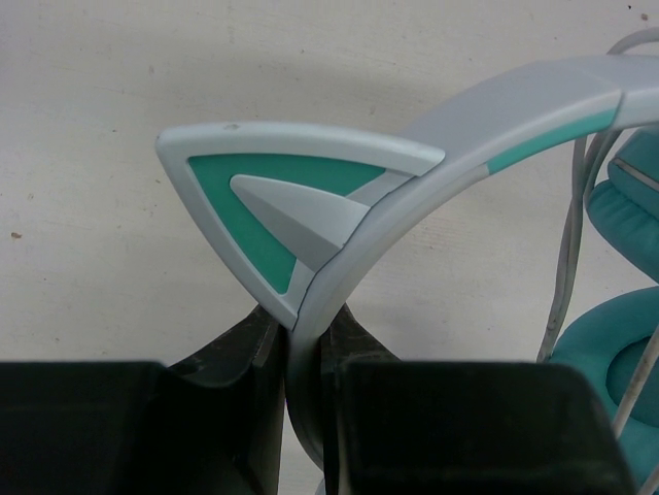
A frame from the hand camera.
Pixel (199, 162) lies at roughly 77 mm from the camera.
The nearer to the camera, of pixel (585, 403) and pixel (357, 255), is pixel (585, 403).
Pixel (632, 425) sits 143 mm from the camera.
